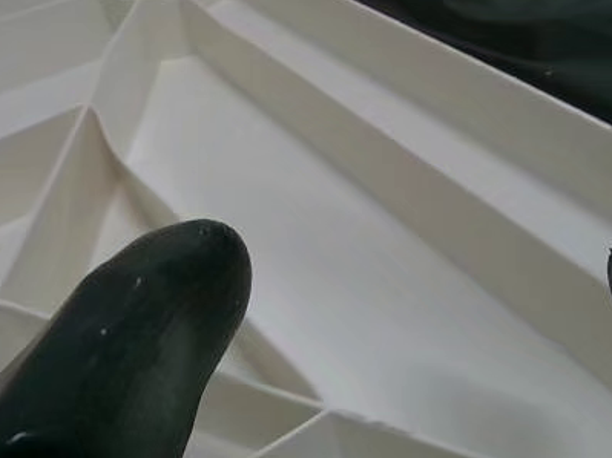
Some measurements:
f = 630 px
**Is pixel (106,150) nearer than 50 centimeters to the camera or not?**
yep

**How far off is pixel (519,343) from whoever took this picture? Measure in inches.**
6.2 inches

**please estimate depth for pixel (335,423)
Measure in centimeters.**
13.1 centimeters

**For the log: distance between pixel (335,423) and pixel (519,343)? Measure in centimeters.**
5.6 centimeters

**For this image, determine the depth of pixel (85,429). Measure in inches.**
2.4 inches

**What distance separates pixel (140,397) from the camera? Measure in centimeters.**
6.9 centimeters

